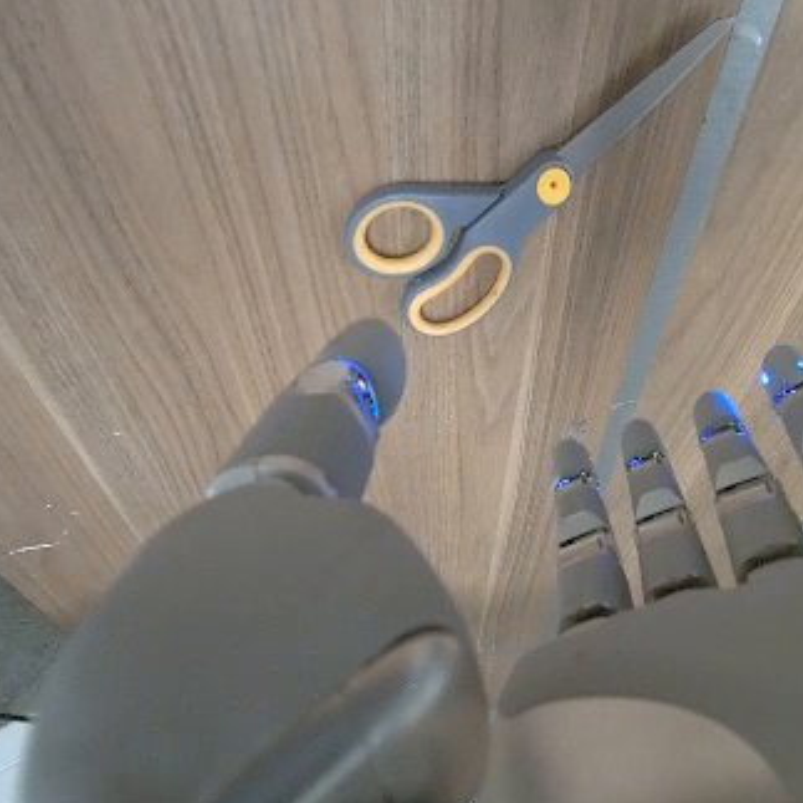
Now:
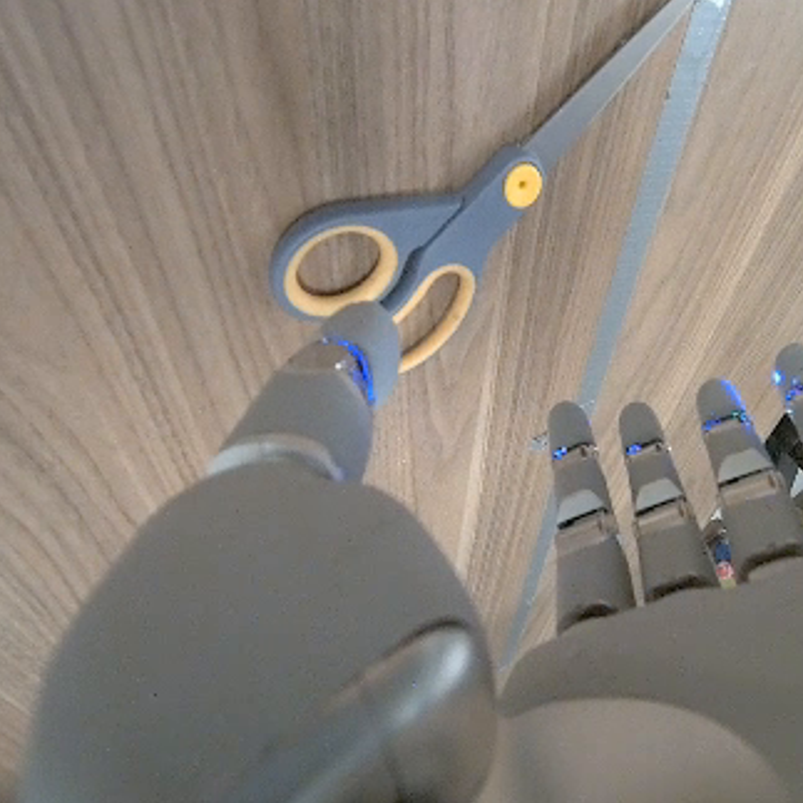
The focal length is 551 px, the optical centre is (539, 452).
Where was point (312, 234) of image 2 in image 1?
[375, 206]
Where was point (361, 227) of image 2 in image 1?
[416, 204]
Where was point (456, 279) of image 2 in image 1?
[497, 259]
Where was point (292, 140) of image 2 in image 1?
[369, 129]
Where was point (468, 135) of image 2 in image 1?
[512, 139]
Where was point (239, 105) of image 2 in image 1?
[332, 100]
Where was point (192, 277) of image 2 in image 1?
[290, 226]
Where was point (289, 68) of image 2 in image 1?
[369, 74]
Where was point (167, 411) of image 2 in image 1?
[265, 329]
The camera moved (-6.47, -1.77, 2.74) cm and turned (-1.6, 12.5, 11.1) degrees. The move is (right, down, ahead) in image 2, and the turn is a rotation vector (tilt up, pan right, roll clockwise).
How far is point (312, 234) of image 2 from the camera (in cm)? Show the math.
Same point in image 1: (375, 206)
Lens distortion: small, but non-square pixels can throw off triangulation
Estimated depth: about 20.1 cm
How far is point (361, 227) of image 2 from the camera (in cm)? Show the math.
Same point in image 1: (416, 204)
Lens distortion: small, but non-square pixels can throw off triangulation
Estimated depth: about 20.7 cm
